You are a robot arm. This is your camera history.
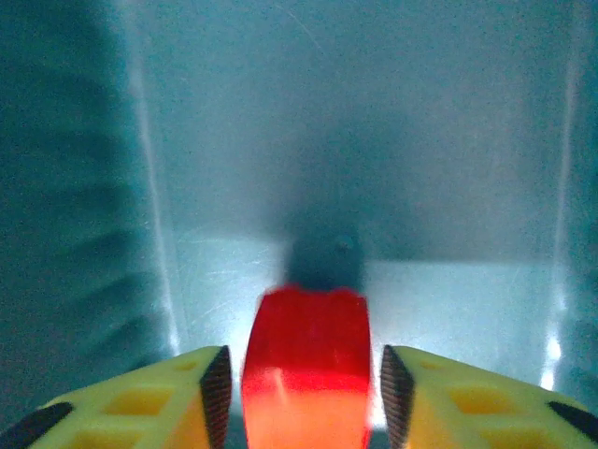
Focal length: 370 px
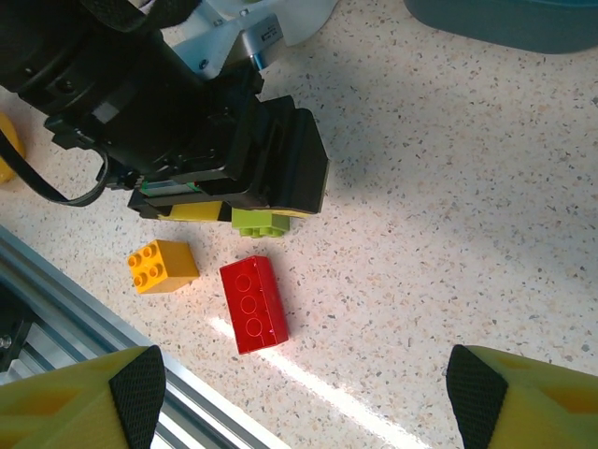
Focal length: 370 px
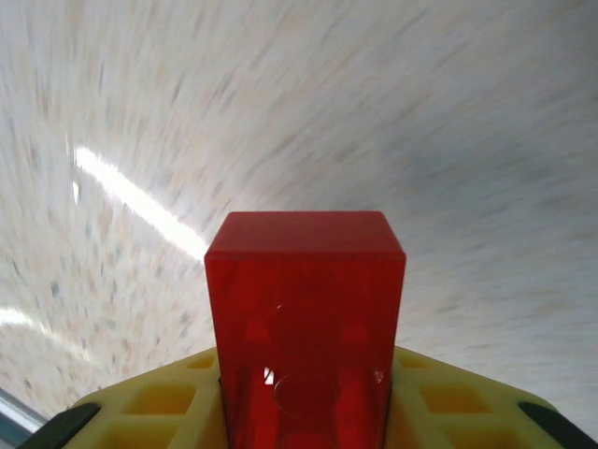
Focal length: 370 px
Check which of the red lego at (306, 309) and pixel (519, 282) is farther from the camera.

Pixel (519, 282).

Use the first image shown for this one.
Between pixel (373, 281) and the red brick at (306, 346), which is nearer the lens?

The red brick at (306, 346).

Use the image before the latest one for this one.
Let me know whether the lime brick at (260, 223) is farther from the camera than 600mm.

No.

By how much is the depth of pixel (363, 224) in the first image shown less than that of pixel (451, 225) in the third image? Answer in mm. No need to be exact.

25mm.

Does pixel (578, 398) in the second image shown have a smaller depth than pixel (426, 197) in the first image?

Yes.

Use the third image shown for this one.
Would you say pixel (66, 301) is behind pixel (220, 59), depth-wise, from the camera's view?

Yes.

